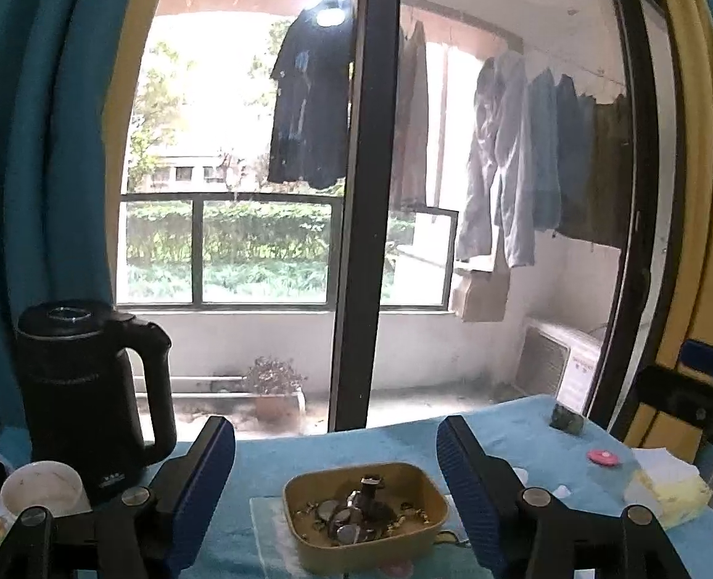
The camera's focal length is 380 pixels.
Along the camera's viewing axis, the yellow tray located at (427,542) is 12.1 in out.
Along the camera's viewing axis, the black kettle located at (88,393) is 11.7 in out.
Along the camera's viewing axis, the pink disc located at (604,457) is 17.6 in out.
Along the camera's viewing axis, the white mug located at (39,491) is 9.4 in out.
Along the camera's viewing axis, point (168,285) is 70.9 in out.
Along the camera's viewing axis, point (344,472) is 15.0 in out.
